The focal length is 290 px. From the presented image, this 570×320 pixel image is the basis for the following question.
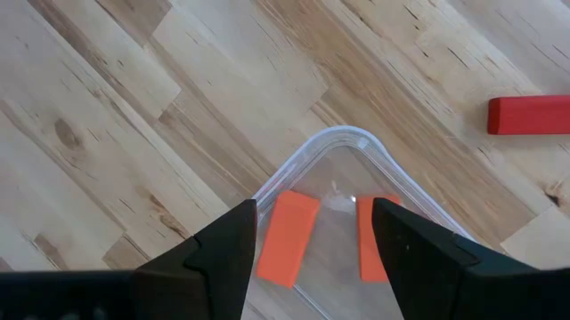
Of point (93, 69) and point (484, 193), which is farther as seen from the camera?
point (93, 69)

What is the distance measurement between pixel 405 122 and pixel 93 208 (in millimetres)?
282

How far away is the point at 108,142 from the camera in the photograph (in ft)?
0.84

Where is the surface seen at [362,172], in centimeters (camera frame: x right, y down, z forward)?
(5.4, 0.9, 22.1)

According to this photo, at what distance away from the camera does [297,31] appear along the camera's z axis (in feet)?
0.71

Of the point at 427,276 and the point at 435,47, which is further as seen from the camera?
the point at 435,47

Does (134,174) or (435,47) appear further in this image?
(134,174)

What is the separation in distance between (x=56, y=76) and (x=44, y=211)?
0.13 m

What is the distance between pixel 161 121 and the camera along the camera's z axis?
24.4 cm

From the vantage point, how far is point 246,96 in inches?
9.03

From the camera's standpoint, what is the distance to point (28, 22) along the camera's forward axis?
0.25m

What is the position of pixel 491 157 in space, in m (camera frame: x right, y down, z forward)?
(0.143, -0.002, 0.205)

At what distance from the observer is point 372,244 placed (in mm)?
205

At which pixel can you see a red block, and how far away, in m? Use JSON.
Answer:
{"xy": [530, 116], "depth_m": 0.184}

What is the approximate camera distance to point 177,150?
24.5 cm

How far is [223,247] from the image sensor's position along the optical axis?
0.07 m

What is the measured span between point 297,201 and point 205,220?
0.09m

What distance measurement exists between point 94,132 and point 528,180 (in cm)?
35.0
